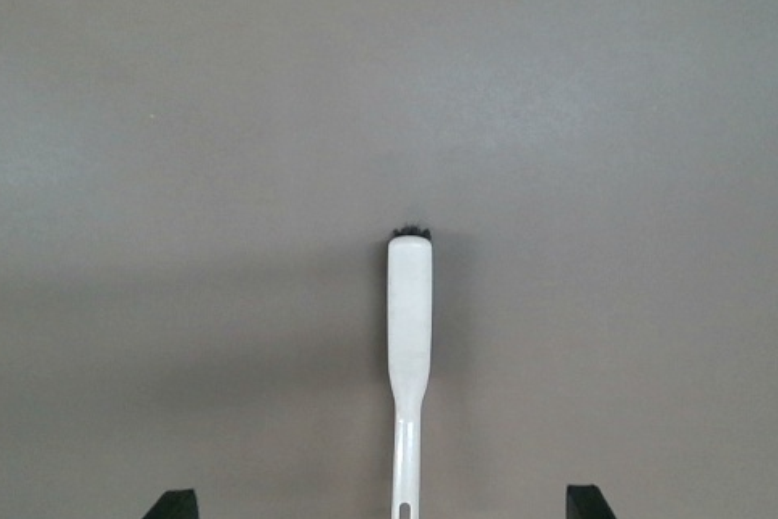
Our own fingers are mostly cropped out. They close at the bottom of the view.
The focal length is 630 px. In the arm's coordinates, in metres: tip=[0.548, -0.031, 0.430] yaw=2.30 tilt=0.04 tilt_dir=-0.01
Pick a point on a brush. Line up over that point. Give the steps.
Brush: pixel (409, 348)
Spot straight below the gripper: (418, 276)
Offset right in the picture ≈ -0.008 m
Offset up in the picture ≈ -0.065 m
Picture right, in the arm's axes = (cos(yaw), sin(yaw)) = (cos(2.30), sin(2.30)) = (-0.666, 0.746)
Picture up, in the arm's axes = (-sin(yaw), cos(yaw)) = (-0.746, -0.666)
Move = offset right × picture right + offset up × picture up = -0.008 × (-0.666, 0.746) + (-0.065) × (-0.746, -0.666) = (0.054, 0.037) m
Goal = tip + move = (0.548, -0.031) + (0.054, 0.037) = (0.602, 0.006) m
Distance to move = √(0.054² + 0.037²) = 0.065 m
Already lined up (within 0.02 m)? 0.065 ≥ 0.02, so no
